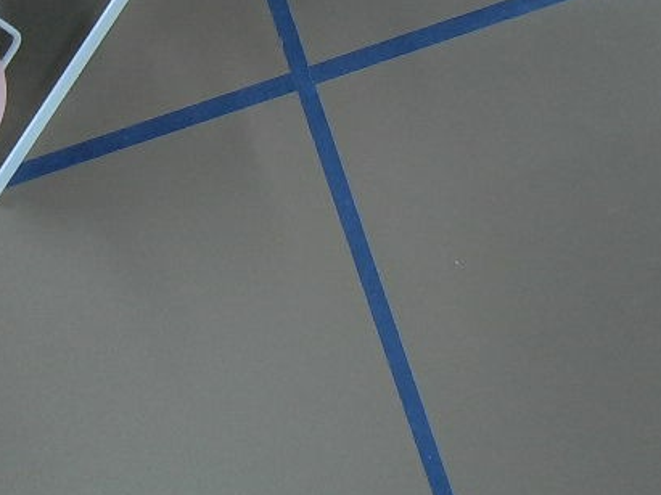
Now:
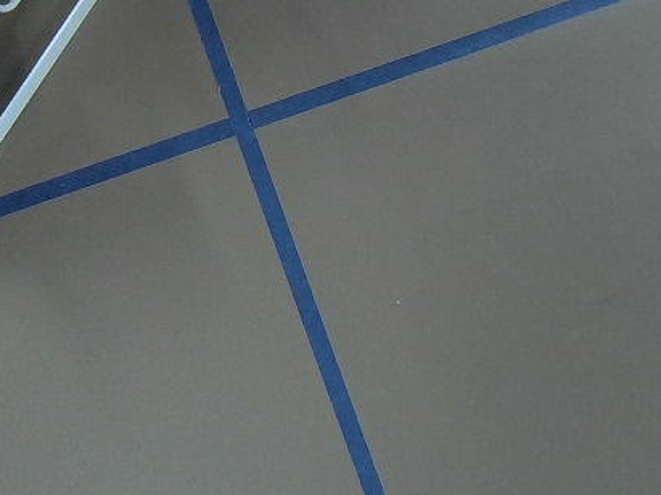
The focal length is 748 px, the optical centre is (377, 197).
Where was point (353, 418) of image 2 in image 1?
[408, 375]
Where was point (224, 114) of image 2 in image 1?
[286, 69]
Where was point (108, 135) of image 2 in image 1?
[171, 88]
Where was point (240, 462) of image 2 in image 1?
[296, 414]
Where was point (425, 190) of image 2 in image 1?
[487, 149]
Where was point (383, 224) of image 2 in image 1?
[444, 182]
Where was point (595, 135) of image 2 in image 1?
out of view
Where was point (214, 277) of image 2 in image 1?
[274, 231]
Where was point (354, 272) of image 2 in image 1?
[413, 230]
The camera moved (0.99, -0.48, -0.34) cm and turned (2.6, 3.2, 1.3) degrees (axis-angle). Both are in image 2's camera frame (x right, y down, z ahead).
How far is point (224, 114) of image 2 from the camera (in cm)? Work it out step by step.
Same point in image 1: (286, 69)
Lens distortion: small
With the camera's turn undone = (286, 69) rotated by (-2.6, -3.2, -1.3) degrees = (242, 105)
Shift in x = 242 - 224 = 18 px
Pixels from centre = 242 - 377 = -135 px
Depth = (focal length · move right - pixels from centre · move ahead) / shift = (748 · 0.99 - (-135) · (-0.34)) / 18 = (740.52 - 45.9) / 18 = 694.62 / 18 = 38.6 cm
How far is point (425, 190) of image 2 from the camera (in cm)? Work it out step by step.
Same point in image 1: (487, 149)
Lens distortion: small
With the camera's turn undone = (487, 149) rotated by (-2.6, -3.2, -1.3) degrees = (444, 181)
Shift in x = 444 - 425 = 19 px
Pixels from centre = 444 - 377 = 67 px
Depth = (focal length · move right - pixels from centre · move ahead) / shift = (748 · 0.99 - 67 · (-0.34)) / 19 = (740.52 - (-22.78)) / 19 = 763.3 / 19 = 40.2 cm
